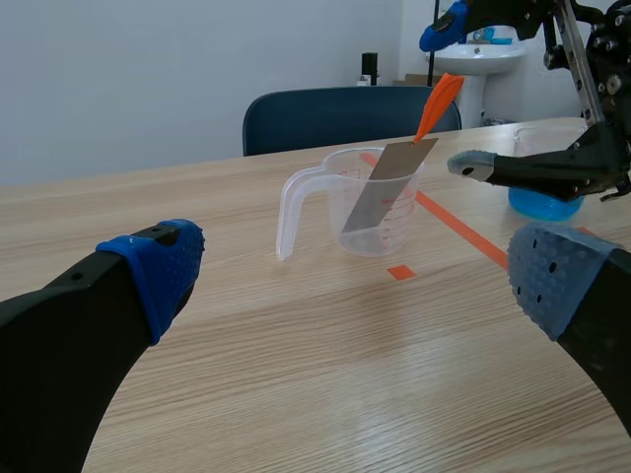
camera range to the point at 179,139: 125.5cm
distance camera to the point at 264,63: 139.9cm
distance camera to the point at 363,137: 77.6cm
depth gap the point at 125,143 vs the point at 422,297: 80.6cm
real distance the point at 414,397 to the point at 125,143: 116.0cm
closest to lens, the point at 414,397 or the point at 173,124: the point at 414,397
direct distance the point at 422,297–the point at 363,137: 51.6cm
